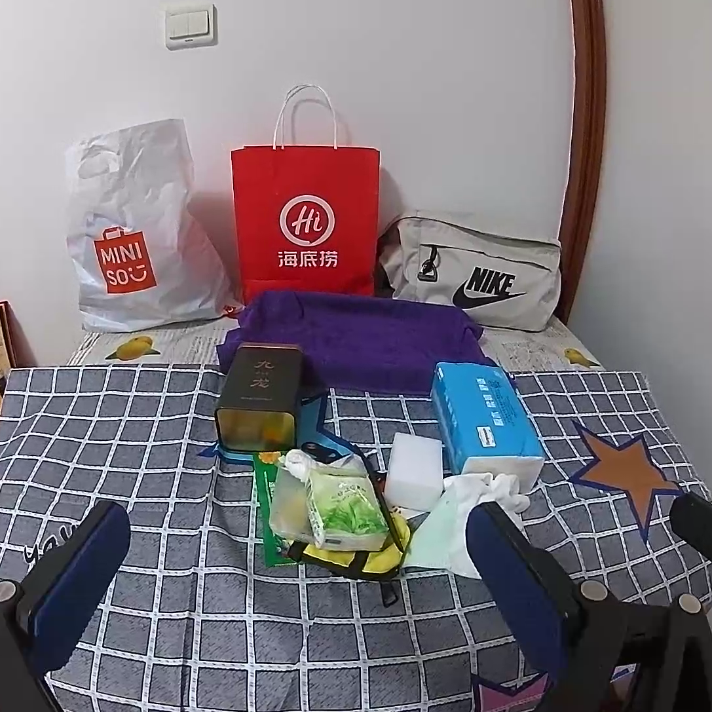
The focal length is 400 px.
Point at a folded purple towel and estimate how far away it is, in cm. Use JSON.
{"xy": [364, 338], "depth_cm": 60.0}
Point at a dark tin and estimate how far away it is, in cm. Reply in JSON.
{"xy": [261, 402], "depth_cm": 38.8}
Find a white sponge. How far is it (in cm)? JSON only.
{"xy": [414, 473], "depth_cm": 34.5}
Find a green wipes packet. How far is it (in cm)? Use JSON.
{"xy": [338, 505], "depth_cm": 30.4}
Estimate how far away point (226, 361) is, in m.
0.478
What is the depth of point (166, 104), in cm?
55.5
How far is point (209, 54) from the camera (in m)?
0.508
